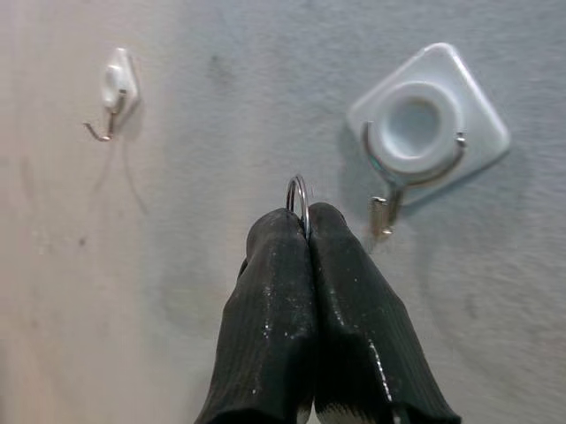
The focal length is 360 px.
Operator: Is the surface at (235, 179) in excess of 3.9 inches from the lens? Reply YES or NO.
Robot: YES
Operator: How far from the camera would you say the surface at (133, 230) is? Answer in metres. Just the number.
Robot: 0.276
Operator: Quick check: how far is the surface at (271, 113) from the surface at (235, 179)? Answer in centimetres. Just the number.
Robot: 4.3
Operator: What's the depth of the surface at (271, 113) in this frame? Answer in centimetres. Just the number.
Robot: 17.5
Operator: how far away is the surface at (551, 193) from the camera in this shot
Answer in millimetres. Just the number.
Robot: 107
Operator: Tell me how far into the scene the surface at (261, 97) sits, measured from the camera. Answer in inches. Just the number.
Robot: 7.0
